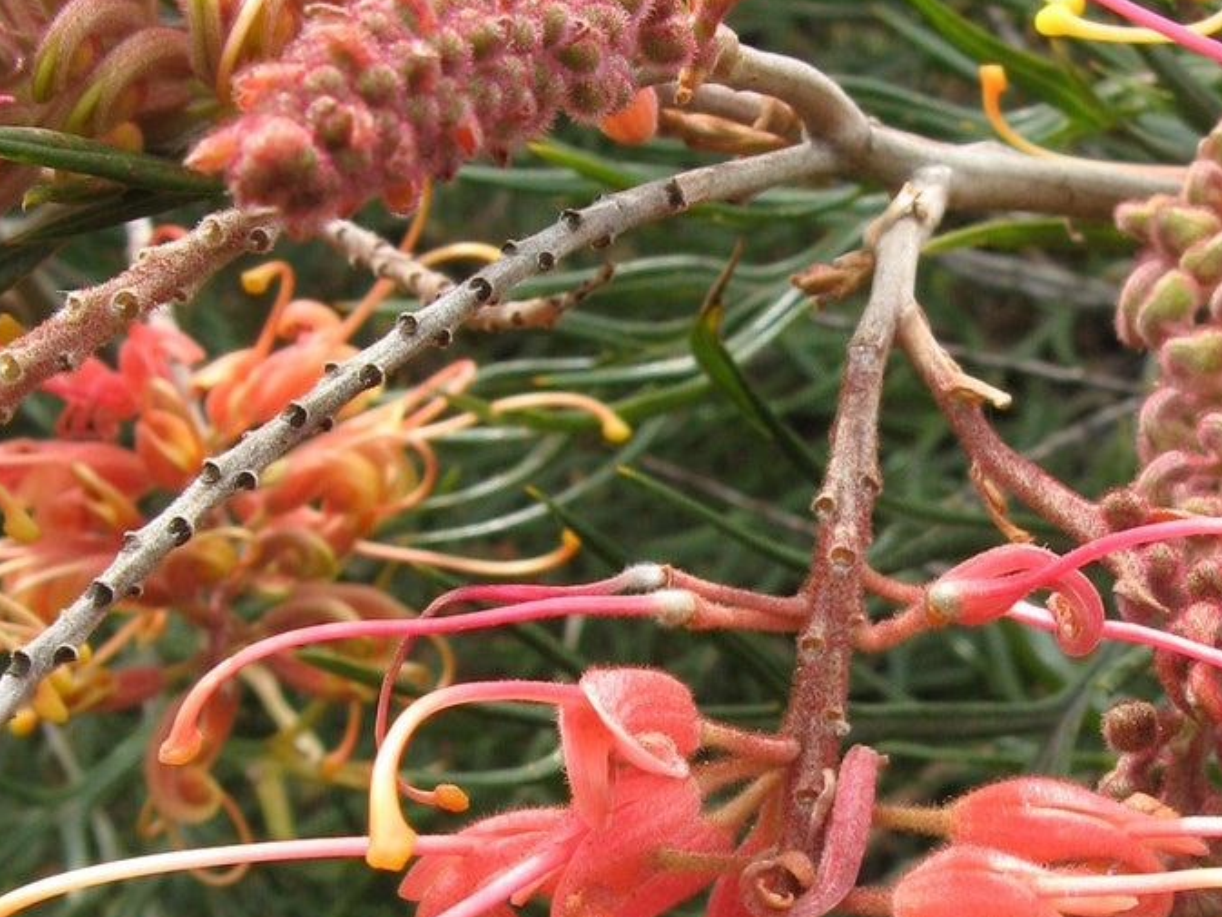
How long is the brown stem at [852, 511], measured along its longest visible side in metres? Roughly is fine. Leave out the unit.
0.05
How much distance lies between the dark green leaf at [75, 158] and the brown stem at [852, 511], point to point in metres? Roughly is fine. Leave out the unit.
0.07
